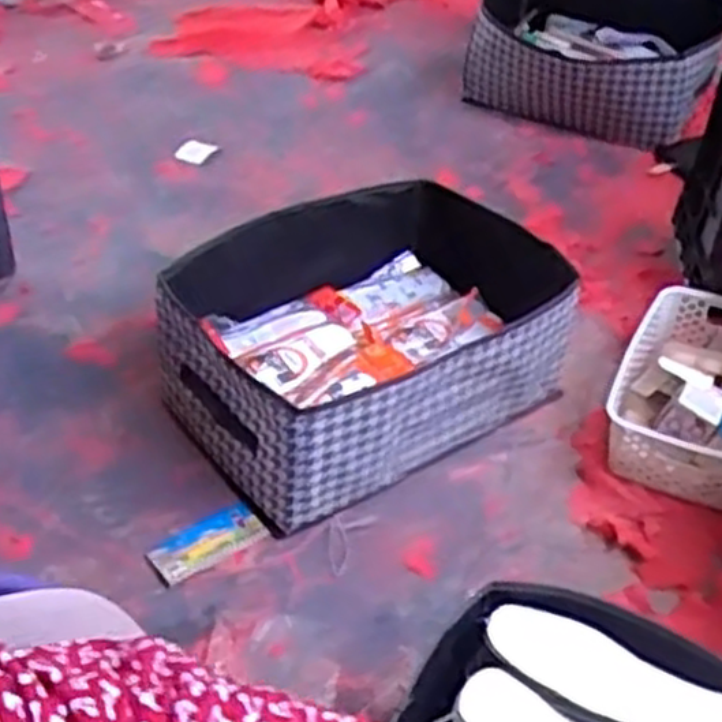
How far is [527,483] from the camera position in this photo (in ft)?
3.86

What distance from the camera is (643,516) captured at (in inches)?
45.61

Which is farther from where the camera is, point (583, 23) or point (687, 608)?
point (583, 23)

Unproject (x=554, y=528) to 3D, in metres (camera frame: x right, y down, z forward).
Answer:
(0.214, 0.186, 1.141)

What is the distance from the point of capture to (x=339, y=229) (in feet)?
4.39

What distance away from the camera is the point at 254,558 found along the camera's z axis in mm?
1104

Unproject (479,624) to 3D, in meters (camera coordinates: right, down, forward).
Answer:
(0.096, 0.213, 0.837)

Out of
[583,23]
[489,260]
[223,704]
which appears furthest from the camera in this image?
[583,23]

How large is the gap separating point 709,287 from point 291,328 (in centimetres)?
56.0

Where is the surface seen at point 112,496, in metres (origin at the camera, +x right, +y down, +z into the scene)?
(-0.285, 0.155, 1.179)

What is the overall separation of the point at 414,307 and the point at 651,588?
1.519 feet

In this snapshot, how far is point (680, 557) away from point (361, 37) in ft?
4.68

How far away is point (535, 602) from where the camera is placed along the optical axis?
2.772 ft

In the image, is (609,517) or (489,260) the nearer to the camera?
(609,517)

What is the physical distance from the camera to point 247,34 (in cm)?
221.0

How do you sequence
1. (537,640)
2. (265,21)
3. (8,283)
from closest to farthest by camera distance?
(537,640) → (8,283) → (265,21)

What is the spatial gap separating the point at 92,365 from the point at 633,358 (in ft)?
2.28

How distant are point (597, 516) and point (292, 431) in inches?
14.93

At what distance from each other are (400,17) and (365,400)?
4.495ft

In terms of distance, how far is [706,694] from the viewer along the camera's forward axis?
79.1cm

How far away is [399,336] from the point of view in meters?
1.30

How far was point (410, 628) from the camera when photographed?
1.02 m

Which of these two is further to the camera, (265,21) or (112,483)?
(265,21)
